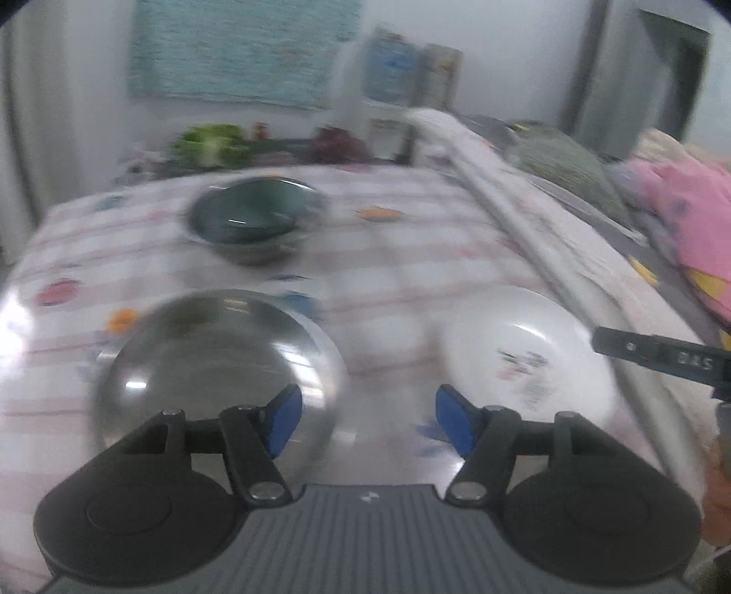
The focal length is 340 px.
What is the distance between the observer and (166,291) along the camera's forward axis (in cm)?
31.2

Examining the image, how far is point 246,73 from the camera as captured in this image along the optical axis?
5.066 ft

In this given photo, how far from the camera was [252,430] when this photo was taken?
8.4 centimetres

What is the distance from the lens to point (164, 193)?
18.10 inches

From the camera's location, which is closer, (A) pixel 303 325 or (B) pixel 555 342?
(A) pixel 303 325

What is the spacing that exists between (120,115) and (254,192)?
1893 mm

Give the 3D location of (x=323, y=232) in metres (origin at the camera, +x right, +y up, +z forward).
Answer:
(-0.056, 0.101, 0.421)

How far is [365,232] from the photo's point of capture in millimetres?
431

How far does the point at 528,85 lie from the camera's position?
187.6 centimetres

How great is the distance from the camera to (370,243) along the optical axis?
1.367 ft

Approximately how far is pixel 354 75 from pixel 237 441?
7.267 ft

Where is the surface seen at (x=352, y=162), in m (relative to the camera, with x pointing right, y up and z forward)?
(-0.034, 0.338, 0.716)

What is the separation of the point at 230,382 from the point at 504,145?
807 mm

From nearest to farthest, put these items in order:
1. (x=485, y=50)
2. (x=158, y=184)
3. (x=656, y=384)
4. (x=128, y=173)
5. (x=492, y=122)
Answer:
(x=656, y=384) < (x=158, y=184) < (x=492, y=122) < (x=128, y=173) < (x=485, y=50)

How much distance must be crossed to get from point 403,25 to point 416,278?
2000 mm

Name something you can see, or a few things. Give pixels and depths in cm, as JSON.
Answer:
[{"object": "checked tablecloth", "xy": [402, 256], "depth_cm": 40.6}, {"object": "white bowl", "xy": [525, 356], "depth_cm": 31.3}, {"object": "dark green dish", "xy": [256, 217], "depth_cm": 36.3}, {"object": "shiny steel bowl", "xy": [214, 365], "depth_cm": 25.4}]

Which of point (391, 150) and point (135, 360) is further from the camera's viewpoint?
point (391, 150)

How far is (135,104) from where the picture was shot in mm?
1412
